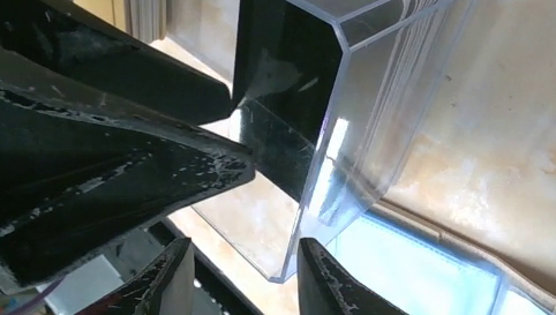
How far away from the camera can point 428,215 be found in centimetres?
18.7

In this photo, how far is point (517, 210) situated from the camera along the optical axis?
16.0 cm

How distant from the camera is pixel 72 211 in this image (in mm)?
143

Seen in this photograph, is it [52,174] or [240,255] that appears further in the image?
[240,255]

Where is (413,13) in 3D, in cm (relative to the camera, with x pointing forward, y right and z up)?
(12.6, 3.3, 3.6)

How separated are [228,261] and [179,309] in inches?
8.45

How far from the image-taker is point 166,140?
14.1cm

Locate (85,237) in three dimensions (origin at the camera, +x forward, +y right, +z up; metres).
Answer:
(0.147, -0.058, -0.024)

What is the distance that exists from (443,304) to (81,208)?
0.468 feet

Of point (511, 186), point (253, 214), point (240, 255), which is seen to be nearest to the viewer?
point (511, 186)

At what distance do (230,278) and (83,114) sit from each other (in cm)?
22.8

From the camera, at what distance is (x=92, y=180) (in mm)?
138

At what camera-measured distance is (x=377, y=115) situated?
0.475 feet

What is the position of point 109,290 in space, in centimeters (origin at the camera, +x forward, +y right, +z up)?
(55.1, -19.1, -15.0)

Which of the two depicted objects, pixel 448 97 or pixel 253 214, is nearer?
pixel 448 97

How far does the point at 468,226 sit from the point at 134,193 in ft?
0.374

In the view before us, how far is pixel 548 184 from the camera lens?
0.489 feet

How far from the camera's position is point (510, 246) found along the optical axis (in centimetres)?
16.8

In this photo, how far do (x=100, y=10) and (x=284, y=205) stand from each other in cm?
12.5

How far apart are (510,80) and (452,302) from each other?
0.304 feet

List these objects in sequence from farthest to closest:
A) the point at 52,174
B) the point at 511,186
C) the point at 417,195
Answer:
1. the point at 417,195
2. the point at 511,186
3. the point at 52,174

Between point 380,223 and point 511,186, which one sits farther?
point 380,223

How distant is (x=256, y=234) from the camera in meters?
0.281
